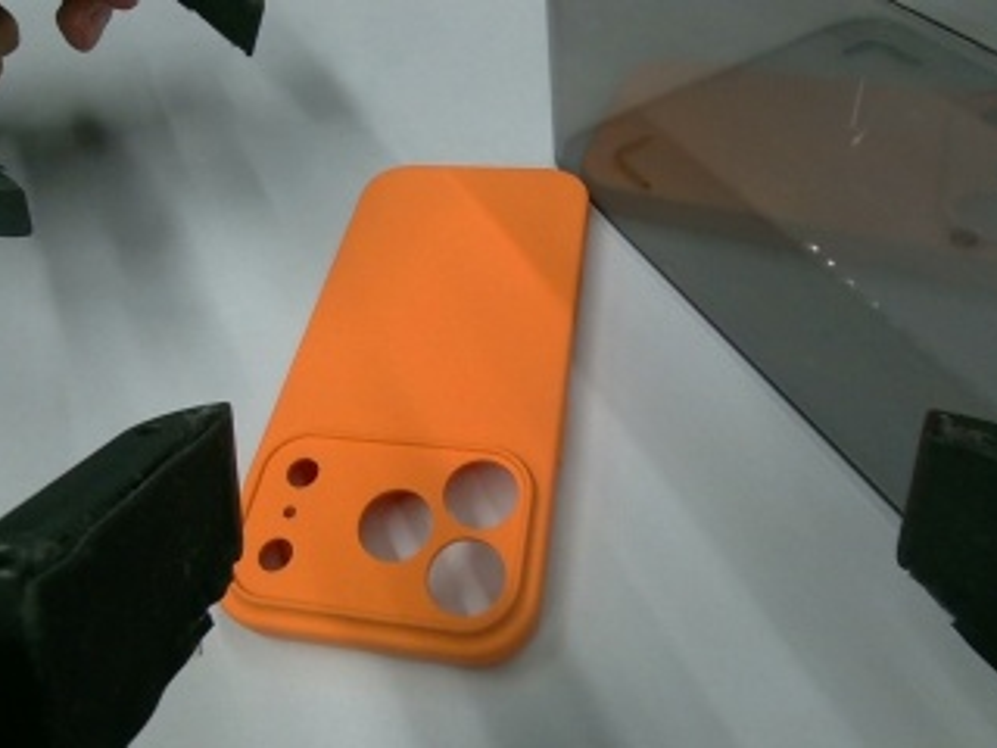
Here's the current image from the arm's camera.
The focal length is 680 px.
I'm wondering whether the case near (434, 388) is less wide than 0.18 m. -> Yes.
